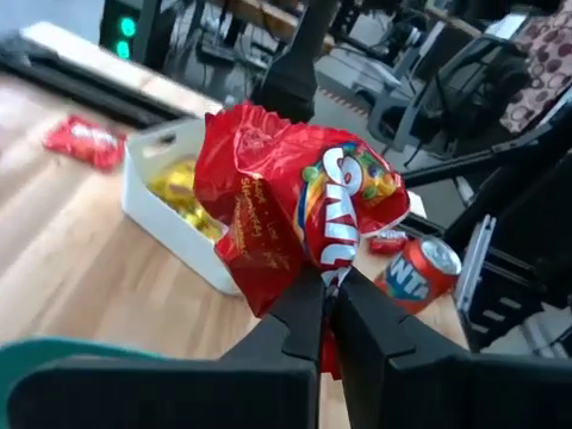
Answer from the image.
Using depth, how far is the surface at (100, 113) from the surface at (82, 306)?
A: 62.1 cm B: 31.4 cm C: 122.8 cm D: 15.9 cm
-> B
Using depth, how far is the surface at (440, 339) from the surface at (563, 48)?
A: 79.2 cm B: 785.9 cm C: 365.7 cm D: 170.1 cm
-> C
Using depth, how far is the surface at (16, 22) from the surface at (67, 123)?
A: 56.8 cm B: 244.5 cm C: 92.4 cm D: 150.3 cm
-> B
What's the additional depth of the surface at (100, 113) compared with the surface at (440, 339)?
A: 106.7 cm B: 158.3 cm C: 71.8 cm D: 48.4 cm
-> D
checking depth order, the surface at (563, 48) or the surface at (16, 22) nearer the camera?
A: the surface at (563, 48) B: the surface at (16, 22)
-> B
